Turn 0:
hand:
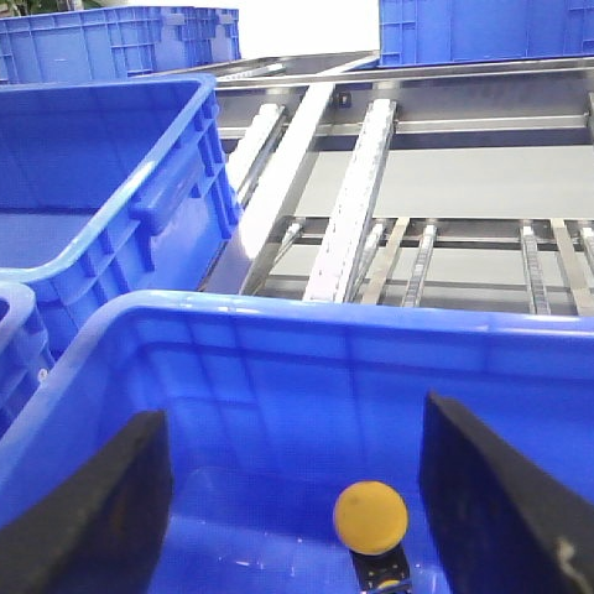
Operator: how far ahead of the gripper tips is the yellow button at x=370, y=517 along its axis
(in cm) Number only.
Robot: 16.1
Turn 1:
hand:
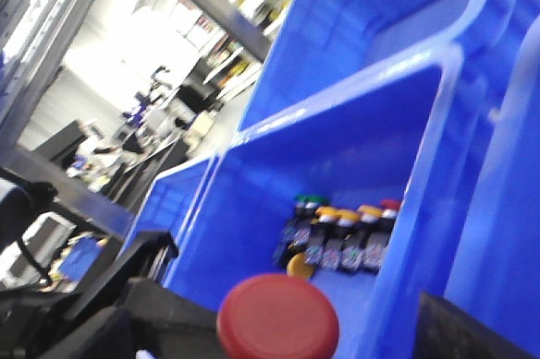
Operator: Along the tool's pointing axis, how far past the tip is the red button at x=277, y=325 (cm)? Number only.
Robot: 1.7
